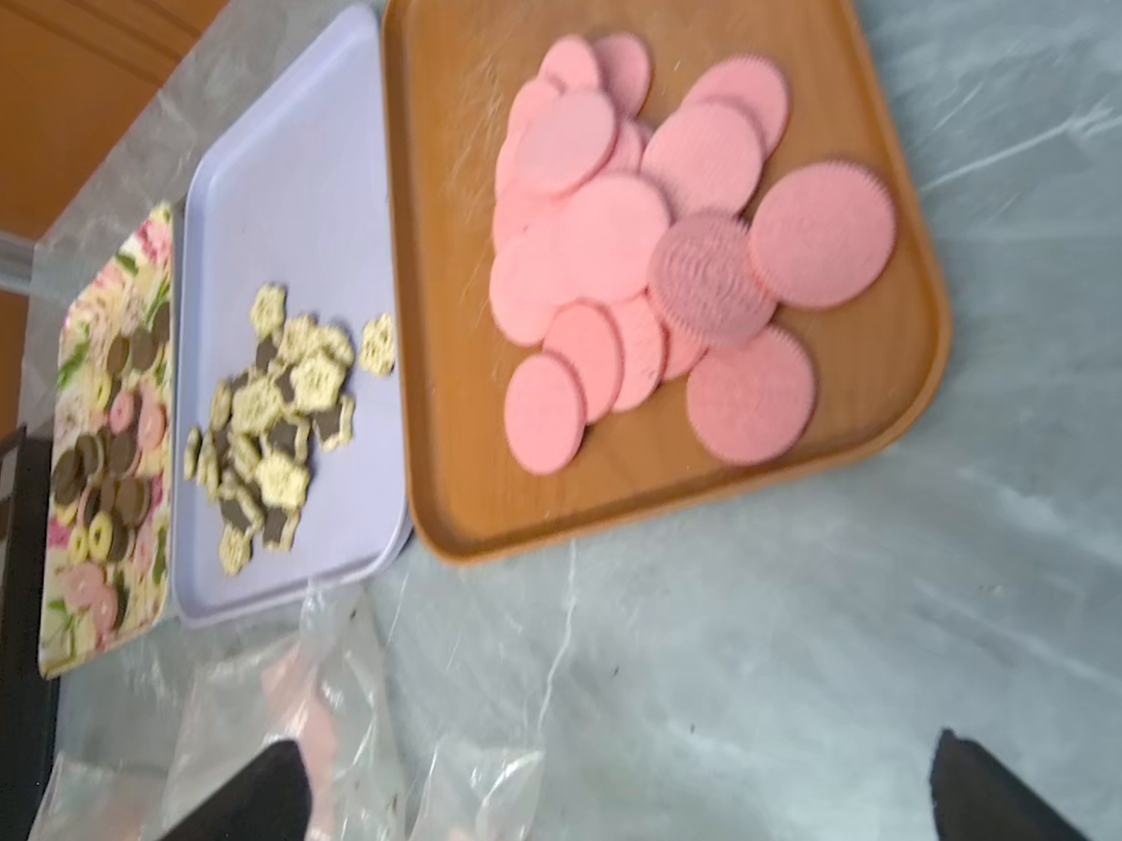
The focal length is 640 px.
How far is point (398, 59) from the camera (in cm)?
35.0
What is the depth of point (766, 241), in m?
0.204
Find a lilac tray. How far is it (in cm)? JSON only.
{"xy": [291, 183], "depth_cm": 40.5}
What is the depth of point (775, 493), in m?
0.205
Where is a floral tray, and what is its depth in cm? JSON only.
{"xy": [114, 384], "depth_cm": 50.3}
